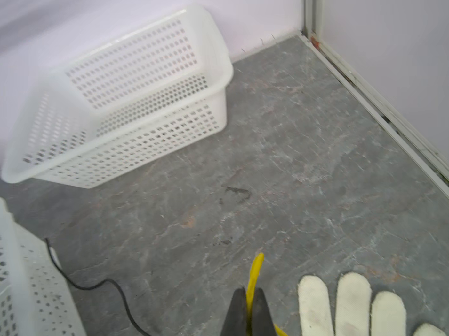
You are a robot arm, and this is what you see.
- Depth of the basket near (x=135, y=101) from the viewer?
- Approx. 18.8 inches.
- I'm about to grab the basket near (x=135, y=101). How wide is it?
- Approx. 13.7 inches.
